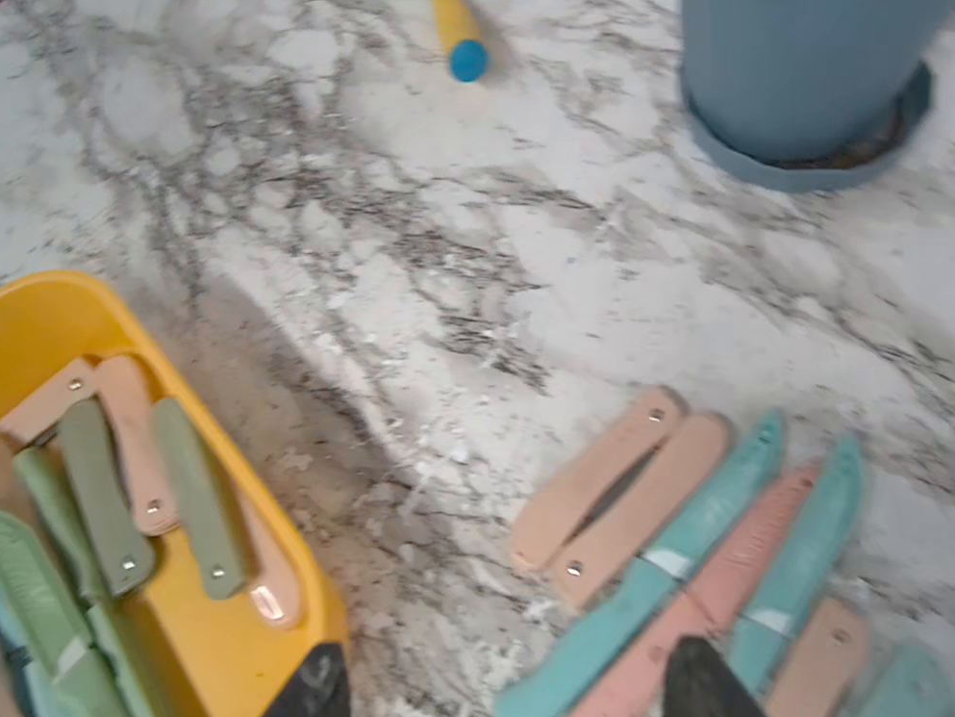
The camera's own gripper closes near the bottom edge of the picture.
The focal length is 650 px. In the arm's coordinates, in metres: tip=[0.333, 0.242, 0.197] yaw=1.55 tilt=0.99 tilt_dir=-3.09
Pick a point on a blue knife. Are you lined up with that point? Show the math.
Blue knife: pixel (541, 697)
Where the gripper would land if lowered straight down: (546, 702)
Gap right in the image ≈ -0.002 m
Gap up in the image ≈ 0.001 m
Image right, in the arm's axes = (cos(yaw), sin(yaw)) = (cos(1.55), sin(1.55)) = (0.021, 1.000)
Image up, in the arm's axes = (-sin(yaw), cos(yaw)) = (-1.000, 0.021)
Move = gap right · image right + gap up · image up = -0.002 · (0.021, 1.000) + 0.001 · (-1.000, 0.021) = (-0.001, -0.002) m
New position = tip + move = (0.333, 0.242) + (-0.001, -0.002) = (0.332, 0.240) m
Distance to move = √((-0.001)² + (-0.002)²) = 0.002 m
Lined up (within 0.02 m)? 0.002 < 0.02, so yes
